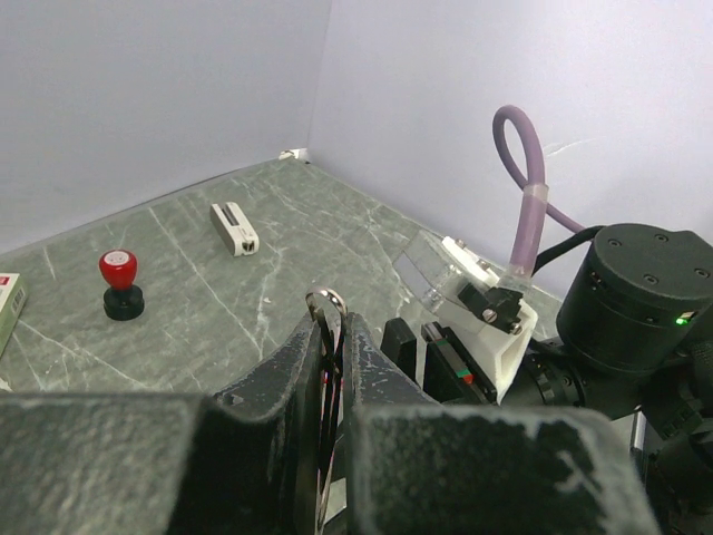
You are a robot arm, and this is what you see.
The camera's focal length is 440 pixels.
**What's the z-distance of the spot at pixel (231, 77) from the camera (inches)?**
27

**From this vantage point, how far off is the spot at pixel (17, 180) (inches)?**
20

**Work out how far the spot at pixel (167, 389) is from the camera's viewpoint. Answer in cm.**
43

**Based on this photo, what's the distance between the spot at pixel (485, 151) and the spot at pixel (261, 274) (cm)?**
42

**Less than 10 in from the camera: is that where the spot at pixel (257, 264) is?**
Nope

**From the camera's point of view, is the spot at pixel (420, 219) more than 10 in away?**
Yep

